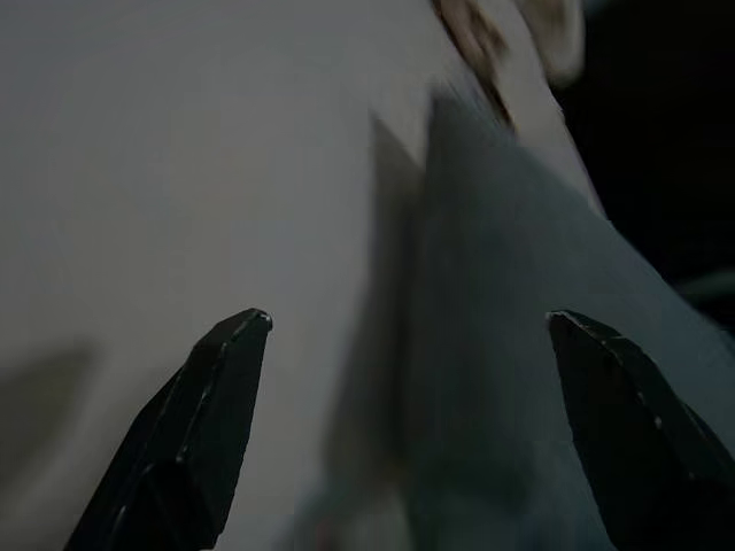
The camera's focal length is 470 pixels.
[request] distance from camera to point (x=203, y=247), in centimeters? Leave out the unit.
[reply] 17
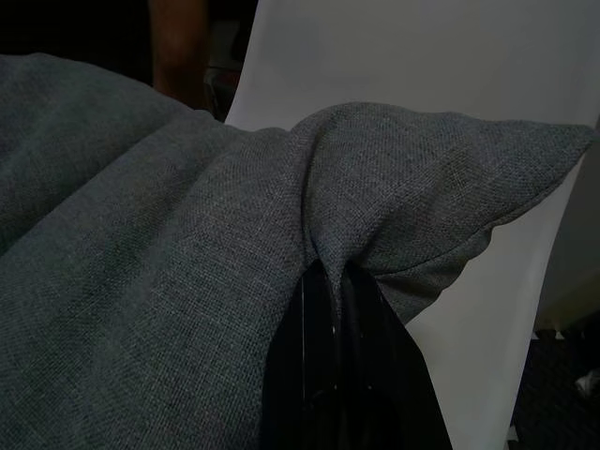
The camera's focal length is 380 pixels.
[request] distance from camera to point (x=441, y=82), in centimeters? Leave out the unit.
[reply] 41
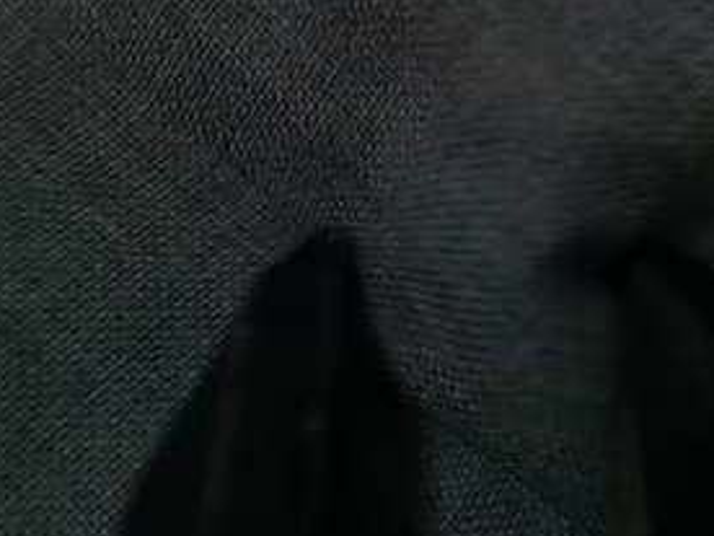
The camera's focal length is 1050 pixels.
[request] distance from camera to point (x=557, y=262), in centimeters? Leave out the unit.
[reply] 9
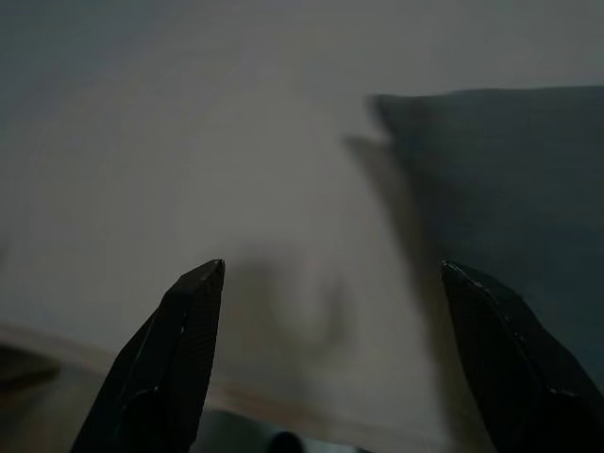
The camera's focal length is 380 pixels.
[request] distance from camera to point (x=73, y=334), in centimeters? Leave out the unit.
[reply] 24
